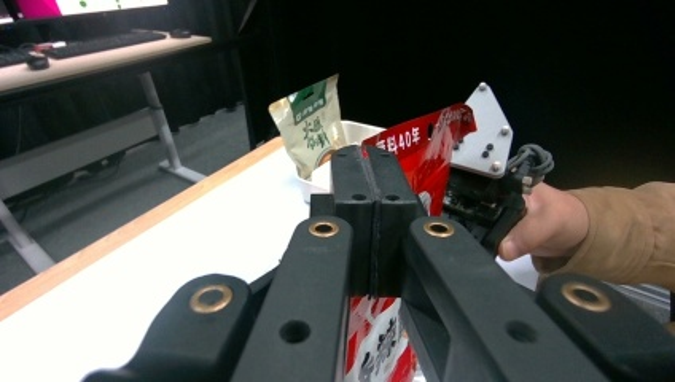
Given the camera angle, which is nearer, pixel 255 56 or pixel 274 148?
pixel 274 148

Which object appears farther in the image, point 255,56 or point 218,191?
point 255,56

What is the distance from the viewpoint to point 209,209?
559mm

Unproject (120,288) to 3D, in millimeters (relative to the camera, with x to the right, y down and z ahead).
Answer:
(-269, 121, 425)

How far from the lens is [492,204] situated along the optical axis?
0.875 ft

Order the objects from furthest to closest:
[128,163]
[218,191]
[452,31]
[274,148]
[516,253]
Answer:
1. [128,163]
2. [452,31]
3. [274,148]
4. [218,191]
5. [516,253]

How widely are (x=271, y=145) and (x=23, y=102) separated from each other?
769mm

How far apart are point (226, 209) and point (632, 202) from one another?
0.508 meters

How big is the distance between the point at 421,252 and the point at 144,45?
1661mm

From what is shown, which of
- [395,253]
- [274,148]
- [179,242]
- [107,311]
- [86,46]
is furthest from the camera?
[86,46]

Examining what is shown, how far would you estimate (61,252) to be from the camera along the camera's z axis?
1.477 metres

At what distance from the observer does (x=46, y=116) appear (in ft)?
5.677

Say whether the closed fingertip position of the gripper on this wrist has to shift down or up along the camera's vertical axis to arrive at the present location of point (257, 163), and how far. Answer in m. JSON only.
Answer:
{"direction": "up", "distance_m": 0.051}

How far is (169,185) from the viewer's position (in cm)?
190.0

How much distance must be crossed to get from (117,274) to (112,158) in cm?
199.2

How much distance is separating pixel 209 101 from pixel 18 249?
1.521 m

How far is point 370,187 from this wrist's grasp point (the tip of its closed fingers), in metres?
0.014

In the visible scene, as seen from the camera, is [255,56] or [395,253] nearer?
[395,253]

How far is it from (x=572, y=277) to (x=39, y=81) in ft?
4.335

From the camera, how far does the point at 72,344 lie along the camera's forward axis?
0.364 m

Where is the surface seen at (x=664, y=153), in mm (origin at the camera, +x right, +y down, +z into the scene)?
(704, -81, 738)

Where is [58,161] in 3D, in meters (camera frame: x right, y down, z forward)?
(-1.242, -0.132, 1.521)

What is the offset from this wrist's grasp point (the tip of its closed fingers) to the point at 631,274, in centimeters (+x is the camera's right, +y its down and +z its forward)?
(25.6, 7.8, 19.6)

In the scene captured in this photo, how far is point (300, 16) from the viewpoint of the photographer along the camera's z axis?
4.323 ft

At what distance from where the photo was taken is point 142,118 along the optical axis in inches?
69.75

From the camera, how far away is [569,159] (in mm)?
866

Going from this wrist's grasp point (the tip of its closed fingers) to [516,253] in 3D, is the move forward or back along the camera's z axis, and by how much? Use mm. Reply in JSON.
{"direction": "forward", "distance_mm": 145}
